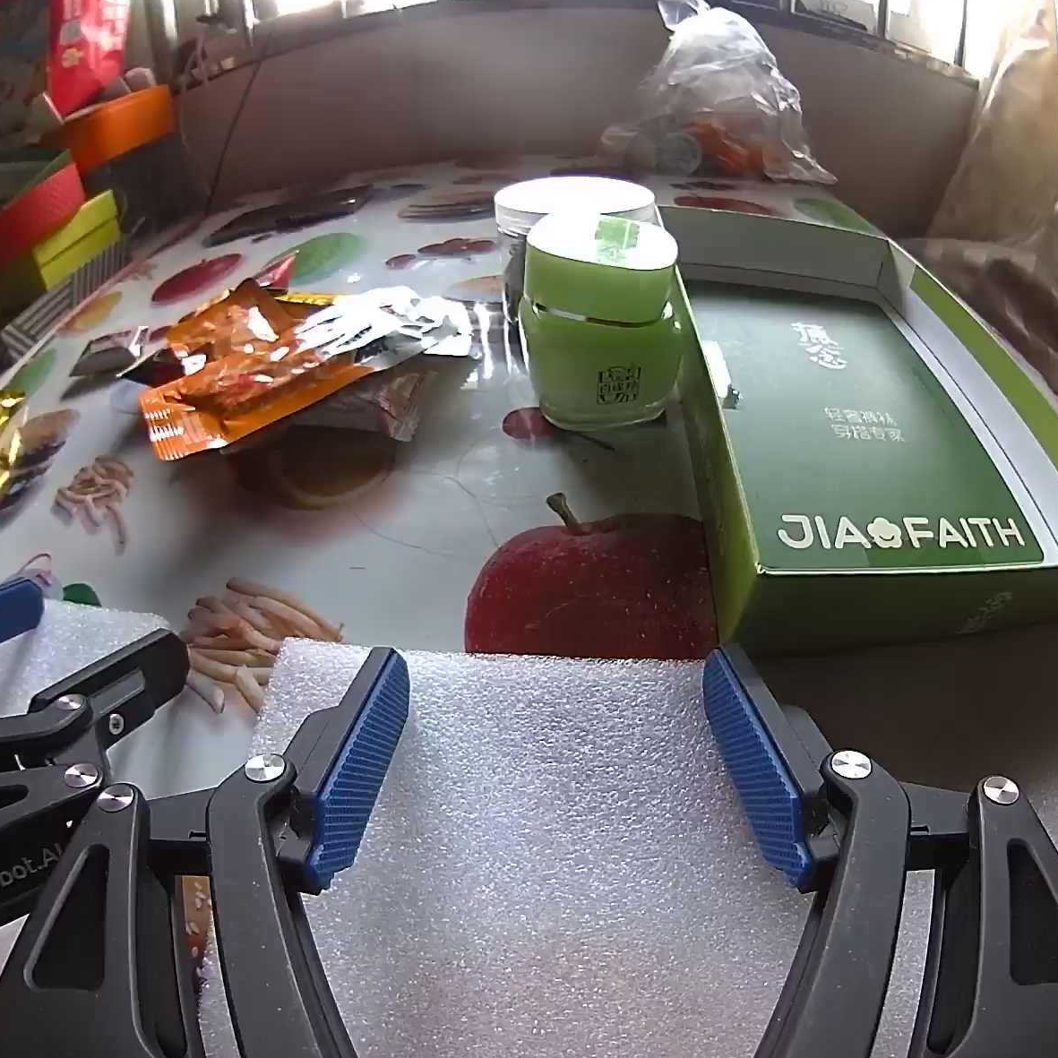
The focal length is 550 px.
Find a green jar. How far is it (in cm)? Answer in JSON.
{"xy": [596, 313], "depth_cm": 15.6}
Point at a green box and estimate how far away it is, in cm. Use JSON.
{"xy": [894, 483], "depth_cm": 16.5}
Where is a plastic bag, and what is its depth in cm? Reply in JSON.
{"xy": [715, 107], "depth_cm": 41.1}
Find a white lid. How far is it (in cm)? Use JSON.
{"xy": [520, 204], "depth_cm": 20.2}
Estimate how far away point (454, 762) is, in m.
0.111
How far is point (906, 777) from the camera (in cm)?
10.1
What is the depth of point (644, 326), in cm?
16.0
